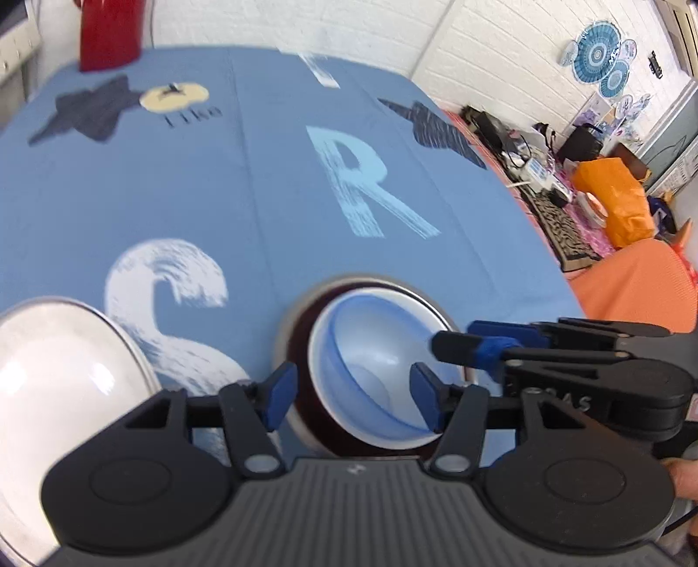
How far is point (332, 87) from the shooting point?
0.52m

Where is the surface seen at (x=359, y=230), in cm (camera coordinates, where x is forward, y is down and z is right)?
(33.3, -6.1, -0.1)

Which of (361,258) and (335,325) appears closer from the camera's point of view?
(335,325)

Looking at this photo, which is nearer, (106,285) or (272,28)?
(106,285)

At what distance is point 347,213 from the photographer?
0.34m

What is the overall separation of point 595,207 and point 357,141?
0.90 meters

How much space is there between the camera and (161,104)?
1.108ft

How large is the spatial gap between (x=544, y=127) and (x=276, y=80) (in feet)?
3.54

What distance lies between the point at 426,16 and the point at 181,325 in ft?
2.82

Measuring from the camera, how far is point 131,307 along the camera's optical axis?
0.20m

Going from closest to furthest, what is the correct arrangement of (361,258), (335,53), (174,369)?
(174,369) → (361,258) → (335,53)

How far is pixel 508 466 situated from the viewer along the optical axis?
55 mm

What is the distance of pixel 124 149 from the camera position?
10.80 inches

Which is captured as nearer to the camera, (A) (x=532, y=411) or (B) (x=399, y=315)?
(A) (x=532, y=411)

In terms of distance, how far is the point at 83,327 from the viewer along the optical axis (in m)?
0.15

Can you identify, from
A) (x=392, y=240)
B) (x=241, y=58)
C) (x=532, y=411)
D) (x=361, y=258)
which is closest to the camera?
(x=532, y=411)

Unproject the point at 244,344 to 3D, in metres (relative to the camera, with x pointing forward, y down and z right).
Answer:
(0.226, 0.040, -0.085)

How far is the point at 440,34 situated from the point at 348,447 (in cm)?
92.8

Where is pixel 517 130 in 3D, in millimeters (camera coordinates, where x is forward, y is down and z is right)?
(879, -521, 511)

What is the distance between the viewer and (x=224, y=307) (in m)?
0.23

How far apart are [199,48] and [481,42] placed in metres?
0.74

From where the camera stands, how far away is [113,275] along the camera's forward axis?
207 millimetres

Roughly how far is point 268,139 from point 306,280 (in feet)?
0.69
